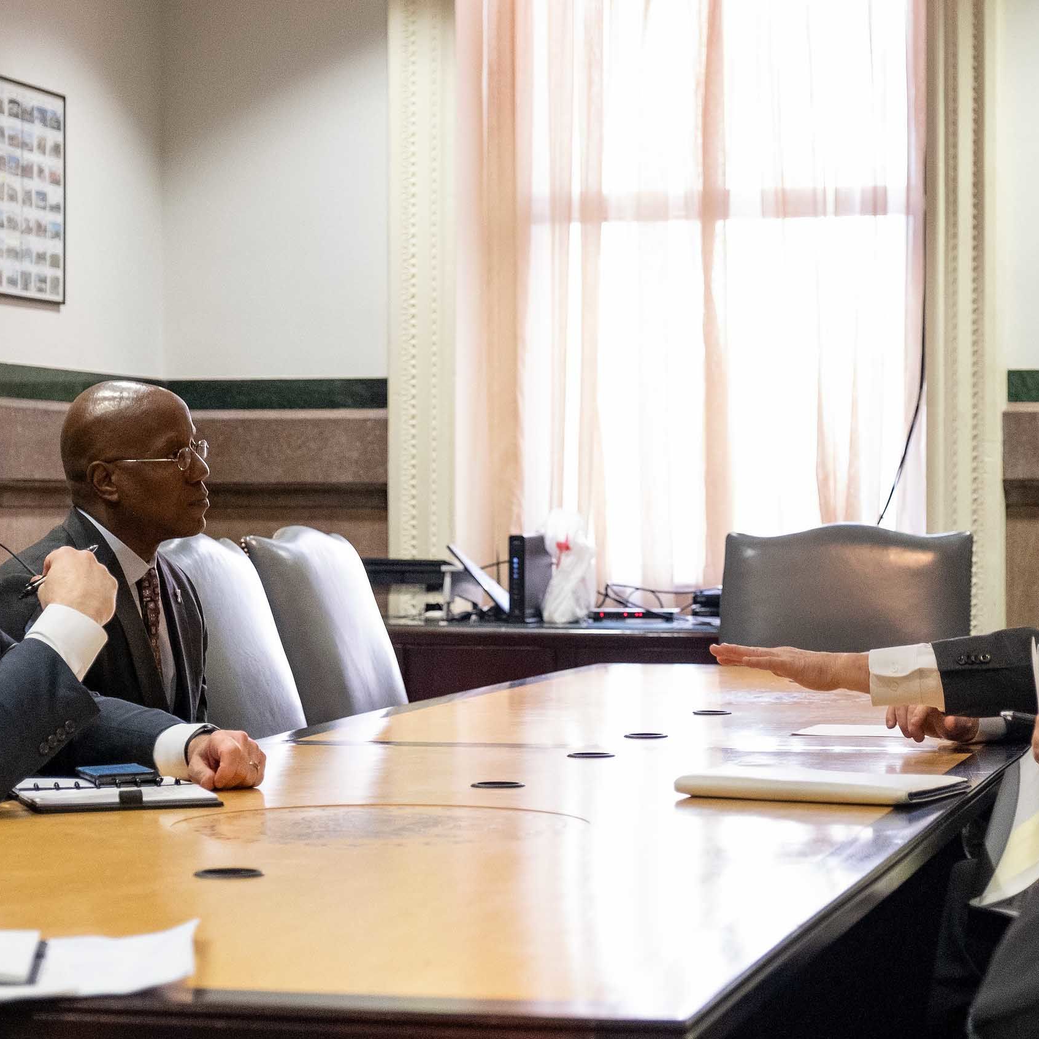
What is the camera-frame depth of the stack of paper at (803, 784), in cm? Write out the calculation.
Opposite edges: (677, 778), (963, 791)
Actual size parallel to the image plane ≈ 35.9 cm
Size in pixels = √((963 − 677)² + (791 − 778)²) = 286 px
Focal length ≈ 1770 px
Distance = focal length × actual size ÷ size in pixels = 1770 × 35.9 ÷ 286 = 222.2 cm
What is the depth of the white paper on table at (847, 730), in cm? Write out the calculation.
Opposite edges: (792, 732), (901, 732)
Actual size parallel to the image plane ≈ 18.5 cm
Size in pixels = 901 − 792 = 109 px
Distance = focal length × actual size ÷ size in pixels = 1770 × 18.5 ÷ 109 = 300.4 cm
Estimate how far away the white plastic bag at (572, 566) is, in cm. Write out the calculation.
Opposite edges: (571, 511), (568, 623)
Actual size parallel to the image plane ≈ 34.2 cm
Size in pixels = √((571 − 568)² + (623 − 511)²) = 112 px
Distance = focal length × actual size ÷ size in pixels = 1770 × 34.2 ÷ 112 = 540.5 cm
